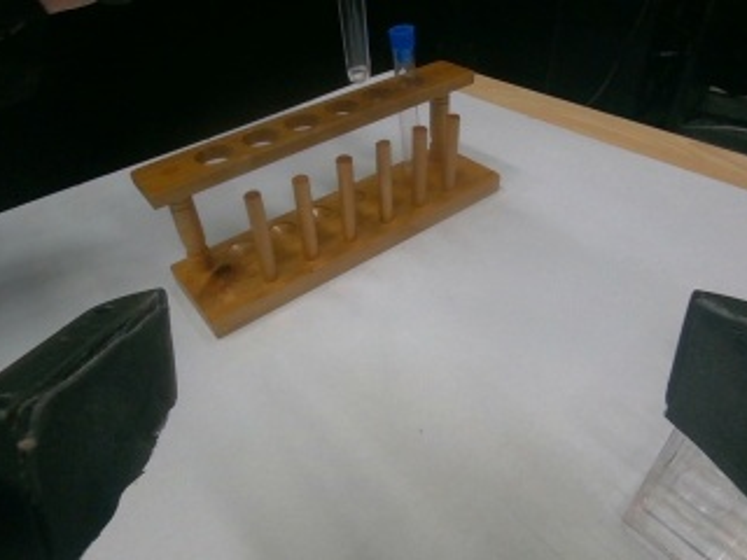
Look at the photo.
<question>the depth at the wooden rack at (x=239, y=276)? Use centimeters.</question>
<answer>Approximately 31.8 centimeters.</answer>
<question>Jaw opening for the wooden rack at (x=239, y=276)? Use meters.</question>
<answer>roughly 0.105 meters</answer>
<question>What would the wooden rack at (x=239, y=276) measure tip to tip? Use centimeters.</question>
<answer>Roughly 19.8 centimeters.</answer>
